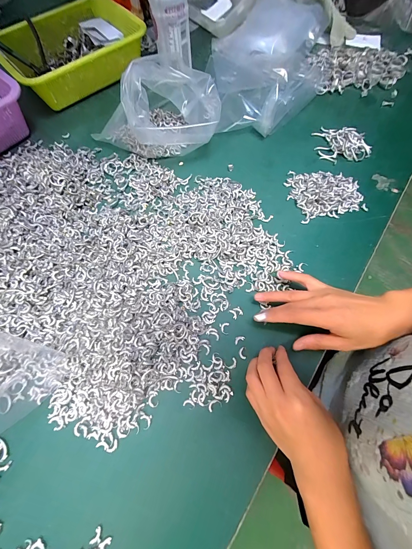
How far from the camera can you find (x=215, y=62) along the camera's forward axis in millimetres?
539

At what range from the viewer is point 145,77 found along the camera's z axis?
0.36m

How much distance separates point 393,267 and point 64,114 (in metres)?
1.39

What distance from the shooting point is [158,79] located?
1.257ft

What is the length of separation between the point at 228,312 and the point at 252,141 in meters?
0.32

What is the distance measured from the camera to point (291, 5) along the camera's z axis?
53.3 cm

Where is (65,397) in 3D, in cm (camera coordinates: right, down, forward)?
(-16.6, 14.6, 28.7)

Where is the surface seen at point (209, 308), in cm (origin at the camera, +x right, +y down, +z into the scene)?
(0.5, 4.5, 32.7)

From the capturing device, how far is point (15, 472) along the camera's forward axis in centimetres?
26.3

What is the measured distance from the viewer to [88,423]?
0.909 ft

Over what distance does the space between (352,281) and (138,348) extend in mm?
300

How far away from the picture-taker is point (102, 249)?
1.169 ft

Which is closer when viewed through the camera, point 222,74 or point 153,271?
point 153,271

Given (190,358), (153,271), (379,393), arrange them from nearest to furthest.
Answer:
(379,393), (190,358), (153,271)

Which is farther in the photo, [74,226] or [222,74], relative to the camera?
[222,74]

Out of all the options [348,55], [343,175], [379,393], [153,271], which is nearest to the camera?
[379,393]

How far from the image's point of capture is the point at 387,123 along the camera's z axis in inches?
17.65

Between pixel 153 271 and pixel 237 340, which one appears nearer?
pixel 237 340

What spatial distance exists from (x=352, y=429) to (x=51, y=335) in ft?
1.19

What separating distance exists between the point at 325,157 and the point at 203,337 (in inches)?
14.73

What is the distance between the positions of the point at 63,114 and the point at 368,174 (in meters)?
0.59

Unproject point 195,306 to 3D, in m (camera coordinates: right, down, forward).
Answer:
(-0.014, 0.043, 0.329)

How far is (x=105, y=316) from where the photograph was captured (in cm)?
31.0
